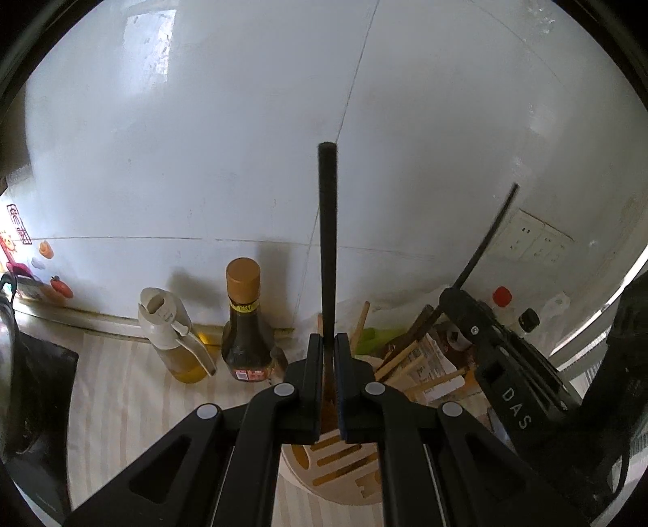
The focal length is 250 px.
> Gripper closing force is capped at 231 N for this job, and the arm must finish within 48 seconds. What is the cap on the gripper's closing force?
231 N
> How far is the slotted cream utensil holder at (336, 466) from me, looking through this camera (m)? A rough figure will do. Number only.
0.15
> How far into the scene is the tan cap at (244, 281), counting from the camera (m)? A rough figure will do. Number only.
0.21
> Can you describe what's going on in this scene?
A black two-fingered gripper reaches over a kitchen counter against a pale tiled wall. On the counter are a dispenser of yellowish liquid, a dark bottle with a tan cap, and a slotted cream holder full of utensils. Small fruit stickers decorate the wall on the left, and an outlet is mounted on the right.
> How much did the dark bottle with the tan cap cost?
Can't tell from the photo.
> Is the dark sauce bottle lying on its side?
No, the dark bottle is standing upright.
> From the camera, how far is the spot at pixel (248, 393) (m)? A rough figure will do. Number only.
0.35
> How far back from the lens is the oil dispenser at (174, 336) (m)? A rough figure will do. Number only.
0.24
